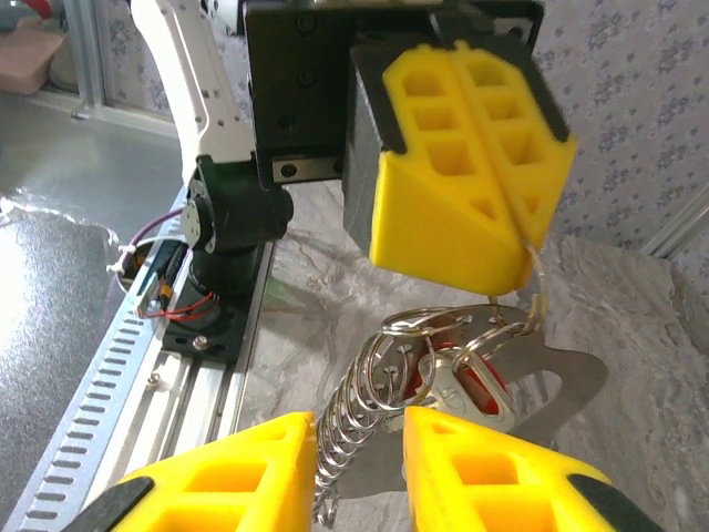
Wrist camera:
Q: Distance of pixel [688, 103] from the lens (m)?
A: I'd say 0.651 meters.
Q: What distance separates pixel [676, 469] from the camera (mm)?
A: It's roughly 461 millimeters from the lens.
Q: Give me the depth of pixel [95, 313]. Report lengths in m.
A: That's 0.403 meters.
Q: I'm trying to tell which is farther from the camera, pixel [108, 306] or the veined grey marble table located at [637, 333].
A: the veined grey marble table located at [637, 333]
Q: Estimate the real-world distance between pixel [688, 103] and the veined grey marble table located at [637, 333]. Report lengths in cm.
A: The distance is about 36.0 centimeters.
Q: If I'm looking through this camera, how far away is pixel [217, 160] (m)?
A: Somewhere near 0.371 meters.
